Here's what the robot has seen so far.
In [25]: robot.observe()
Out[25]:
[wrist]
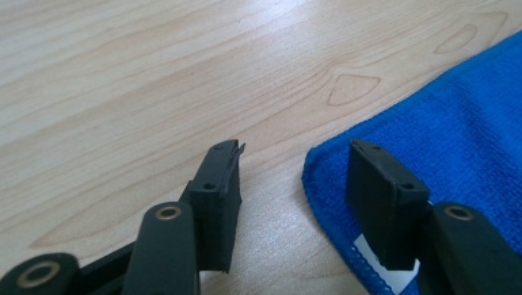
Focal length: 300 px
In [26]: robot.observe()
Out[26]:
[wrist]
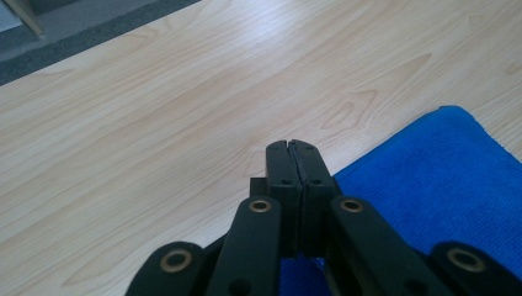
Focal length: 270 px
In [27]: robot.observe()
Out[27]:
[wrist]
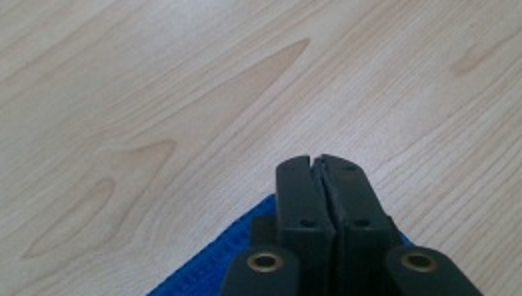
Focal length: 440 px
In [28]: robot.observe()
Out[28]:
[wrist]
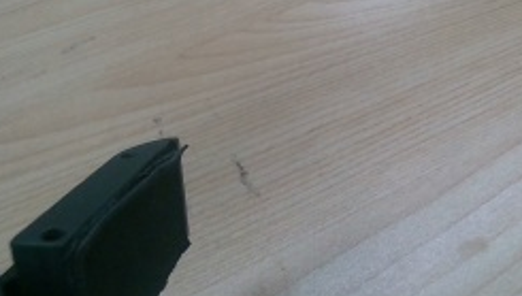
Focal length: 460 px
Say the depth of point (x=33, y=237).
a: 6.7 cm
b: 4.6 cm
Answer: a: 6.7 cm
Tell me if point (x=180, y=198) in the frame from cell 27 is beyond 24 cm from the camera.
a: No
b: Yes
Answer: a: No
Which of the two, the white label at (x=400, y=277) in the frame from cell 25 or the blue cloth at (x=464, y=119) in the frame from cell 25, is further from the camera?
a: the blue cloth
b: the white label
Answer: a: the blue cloth
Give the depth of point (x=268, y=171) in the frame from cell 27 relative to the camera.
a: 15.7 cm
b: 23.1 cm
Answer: a: 15.7 cm
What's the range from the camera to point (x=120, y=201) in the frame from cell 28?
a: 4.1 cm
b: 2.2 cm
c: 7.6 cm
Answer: c: 7.6 cm
